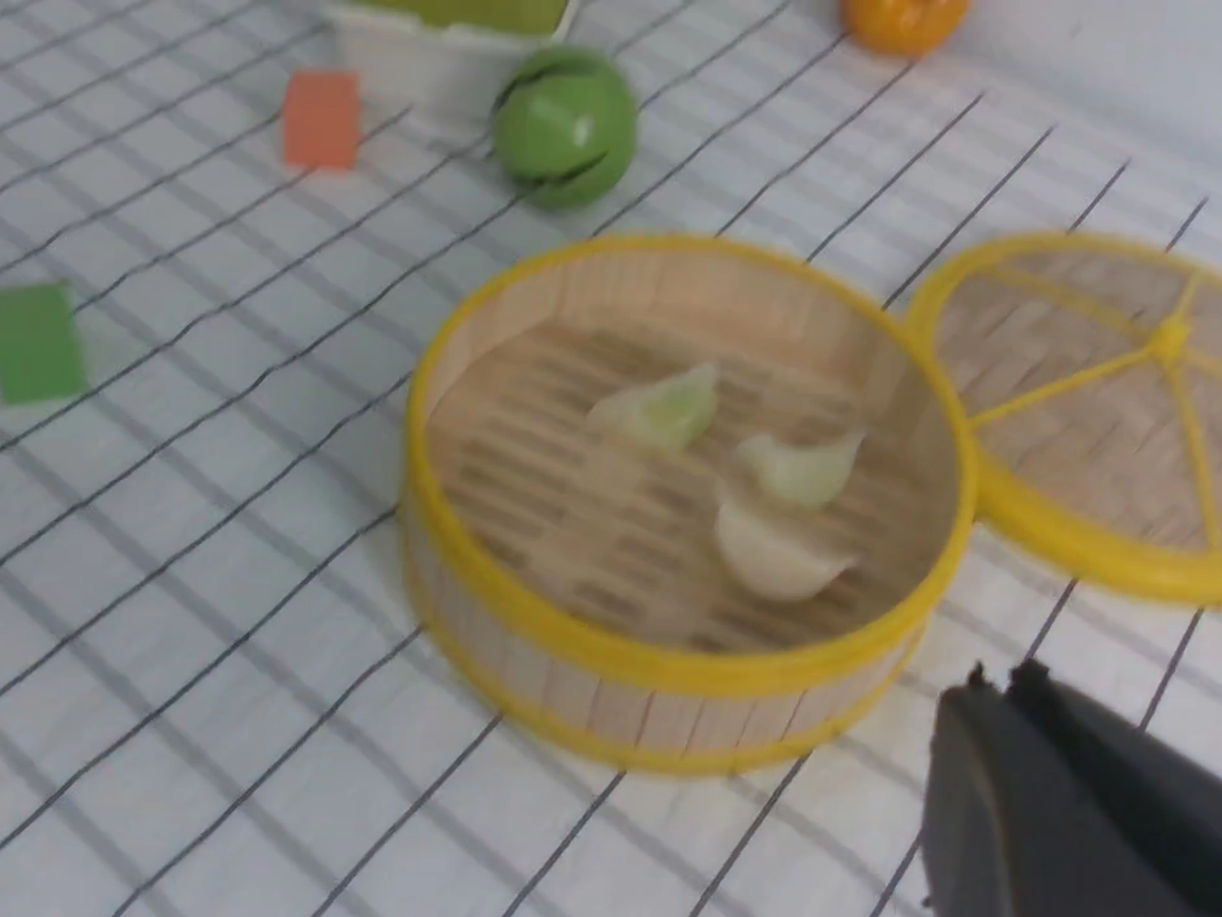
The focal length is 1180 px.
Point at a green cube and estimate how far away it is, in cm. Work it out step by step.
Location: (35, 363)
Edge pixels: (22, 287), (42, 400)
Apparent span = sqrt((42 - 22)**2 + (400 - 287)**2) = 115 px
Real span ~ 5.2 cm
Depth = focal length * real span / apparent span = 1180 * 5.2 / 115 = 53.4 cm
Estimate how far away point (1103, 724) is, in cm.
9.9
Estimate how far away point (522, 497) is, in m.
0.476
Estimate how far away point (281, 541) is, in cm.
48.8
